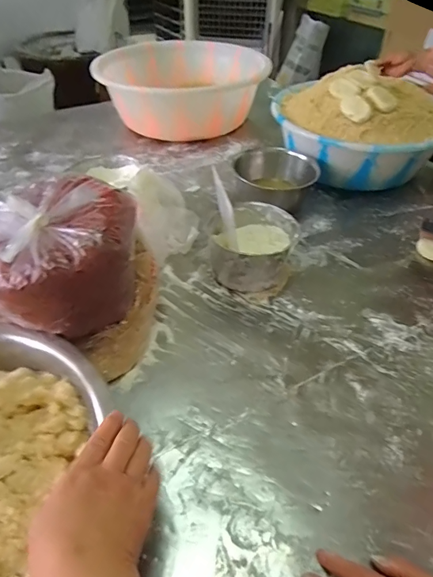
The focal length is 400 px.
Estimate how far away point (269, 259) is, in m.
0.635
